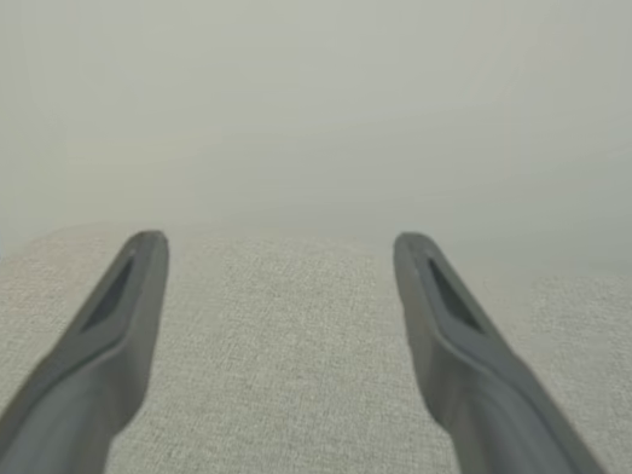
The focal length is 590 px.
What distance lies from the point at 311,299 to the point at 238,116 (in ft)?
1.350

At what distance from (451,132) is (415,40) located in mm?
114

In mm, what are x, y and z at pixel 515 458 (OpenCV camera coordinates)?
(22, 24, 66)

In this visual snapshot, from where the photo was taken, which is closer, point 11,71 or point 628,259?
point 628,259

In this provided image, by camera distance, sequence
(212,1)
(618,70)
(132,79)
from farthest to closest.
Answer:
(132,79) → (212,1) → (618,70)

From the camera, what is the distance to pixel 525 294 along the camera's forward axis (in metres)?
0.397

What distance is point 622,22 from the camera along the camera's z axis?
59.7cm

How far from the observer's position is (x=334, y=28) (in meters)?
0.658

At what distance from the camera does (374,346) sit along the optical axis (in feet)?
1.091

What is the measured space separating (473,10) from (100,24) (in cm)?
44.3

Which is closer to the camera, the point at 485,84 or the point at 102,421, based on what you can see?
the point at 102,421

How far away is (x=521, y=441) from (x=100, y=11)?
0.760 metres

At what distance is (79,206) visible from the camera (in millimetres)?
845

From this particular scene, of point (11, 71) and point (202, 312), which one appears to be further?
point (11, 71)

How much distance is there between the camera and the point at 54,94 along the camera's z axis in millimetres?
770

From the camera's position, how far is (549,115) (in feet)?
2.145

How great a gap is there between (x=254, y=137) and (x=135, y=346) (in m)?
0.675

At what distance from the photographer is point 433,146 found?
2.284ft

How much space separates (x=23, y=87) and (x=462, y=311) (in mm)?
832

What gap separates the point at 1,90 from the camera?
30.89 inches

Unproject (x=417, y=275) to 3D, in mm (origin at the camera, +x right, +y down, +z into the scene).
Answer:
(16, 6, 92)

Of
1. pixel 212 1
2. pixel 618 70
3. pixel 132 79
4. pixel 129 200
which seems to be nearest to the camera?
pixel 618 70

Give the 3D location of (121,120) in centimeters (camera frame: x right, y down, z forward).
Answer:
(-25.8, -15.4, 76.8)
